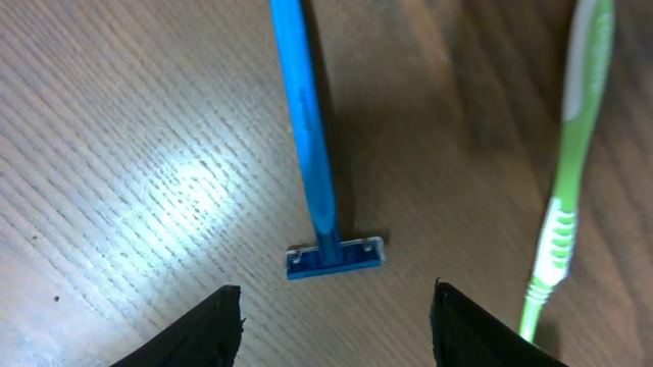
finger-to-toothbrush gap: 13.4 cm
